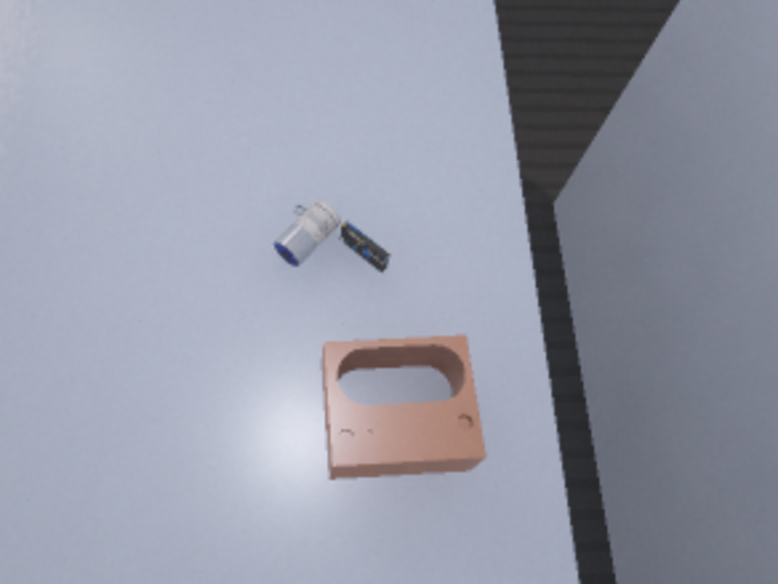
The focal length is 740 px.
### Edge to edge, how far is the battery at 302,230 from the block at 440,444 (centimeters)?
9.3 centimeters

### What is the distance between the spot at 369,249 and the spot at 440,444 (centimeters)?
19.3 centimeters

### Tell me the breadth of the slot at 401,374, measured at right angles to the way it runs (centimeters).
4.8 centimeters

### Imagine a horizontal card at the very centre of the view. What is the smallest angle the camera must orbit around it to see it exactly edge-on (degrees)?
66 deg

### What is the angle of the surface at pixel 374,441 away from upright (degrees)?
90 deg

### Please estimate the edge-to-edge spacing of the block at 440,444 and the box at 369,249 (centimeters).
8.6 centimeters

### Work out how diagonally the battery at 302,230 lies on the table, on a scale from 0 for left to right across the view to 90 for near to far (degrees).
52 deg

